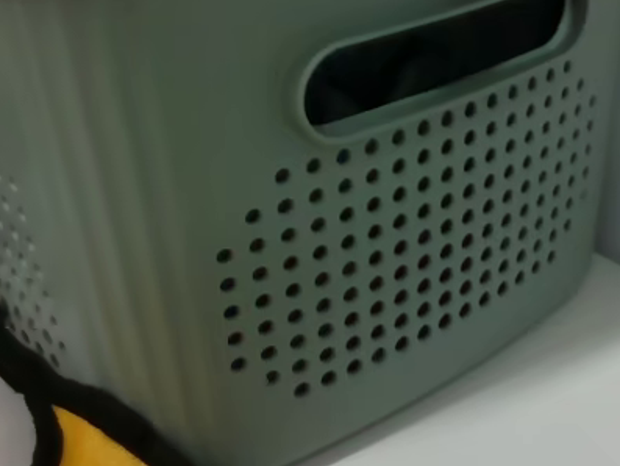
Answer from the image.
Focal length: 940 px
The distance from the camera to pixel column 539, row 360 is 379 millimeters.
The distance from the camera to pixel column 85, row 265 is 275 millimeters.
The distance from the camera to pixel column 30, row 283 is 315 millimeters.
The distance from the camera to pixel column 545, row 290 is 388 millimeters.
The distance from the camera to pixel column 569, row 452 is 333 millimeters.
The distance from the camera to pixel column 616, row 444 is 335 millimeters.
